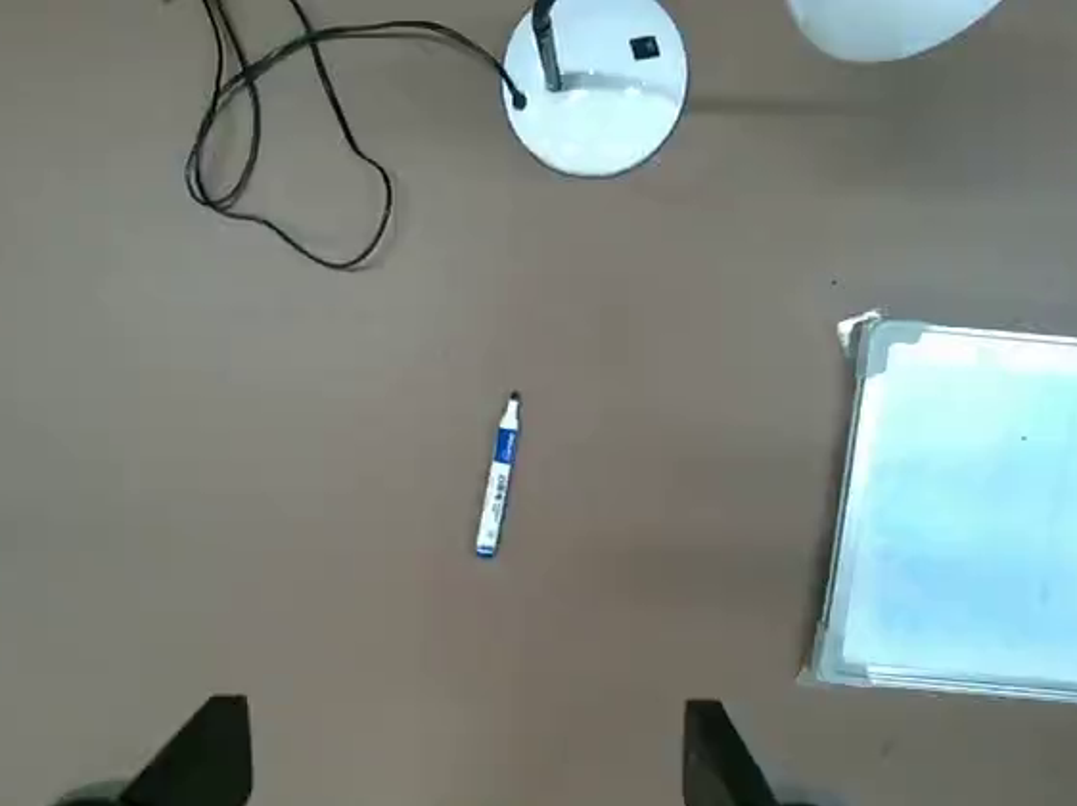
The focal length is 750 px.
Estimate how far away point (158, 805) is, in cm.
10.7
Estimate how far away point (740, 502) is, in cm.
60.5
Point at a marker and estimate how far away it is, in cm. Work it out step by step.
Location: (510, 425)
Edges: (484, 555), (515, 393)
Apparent size = √((515 − 484)² + (555 − 393)²) = 165 px
Physical size ≈ 13.3 cm
Distance = focal length × physical size ÷ apparent size = 750 × 13.3 ÷ 165 = 60.5 cm
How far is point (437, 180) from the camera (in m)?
0.582
